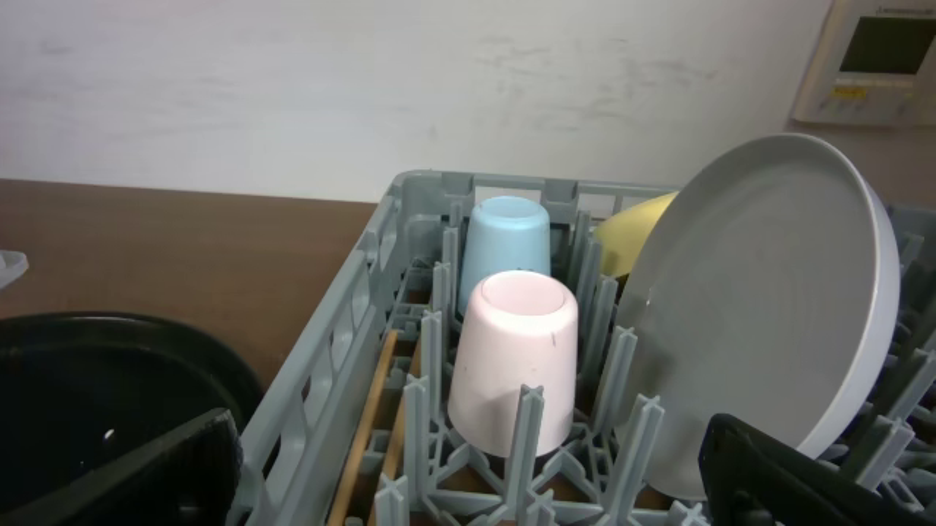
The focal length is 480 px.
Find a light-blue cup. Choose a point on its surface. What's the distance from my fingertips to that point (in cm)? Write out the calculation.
Where the fingertips would meet: pixel (462, 435), depth ≈ 9.5 cm
Light-blue cup: pixel (508, 227), depth ≈ 32.8 cm
Forward = object depth - fingertip depth = 32.8 - 9.5 = 23.3 cm
Right of the fingertips ≈ 3.1 cm
Down from the fingertips ≈ -5.8 cm
Straight-line distance = √(forward² + right² + down²) = √(23.3² + 3.1² + (-5.8)²) = 24.2 cm
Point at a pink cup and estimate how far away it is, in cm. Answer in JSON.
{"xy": [518, 342], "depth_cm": 23.0}
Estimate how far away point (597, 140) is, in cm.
57.2
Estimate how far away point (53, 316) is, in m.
0.36
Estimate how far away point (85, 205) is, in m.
0.59
